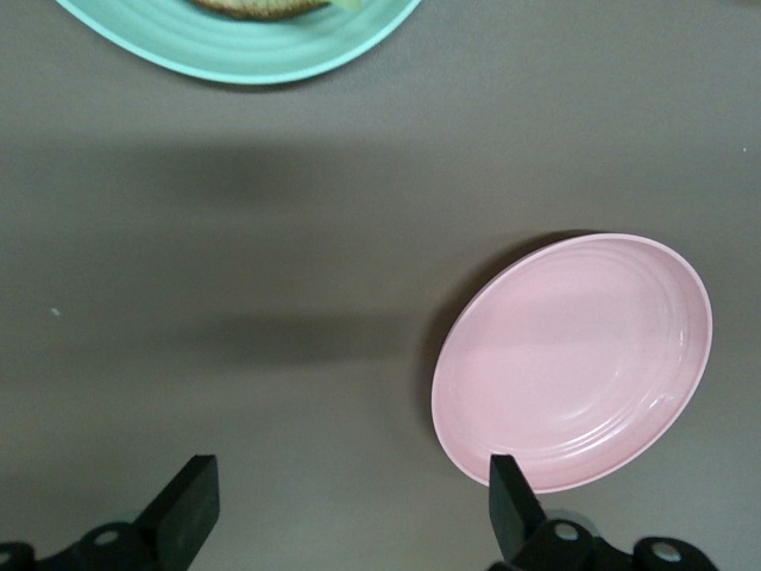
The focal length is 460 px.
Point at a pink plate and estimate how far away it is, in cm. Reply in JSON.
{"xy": [574, 357], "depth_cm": 32.3}
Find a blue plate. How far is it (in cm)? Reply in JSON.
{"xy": [196, 42], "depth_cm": 20.3}
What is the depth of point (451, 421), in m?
0.31
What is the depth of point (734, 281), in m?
0.33
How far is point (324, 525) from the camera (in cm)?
34.3
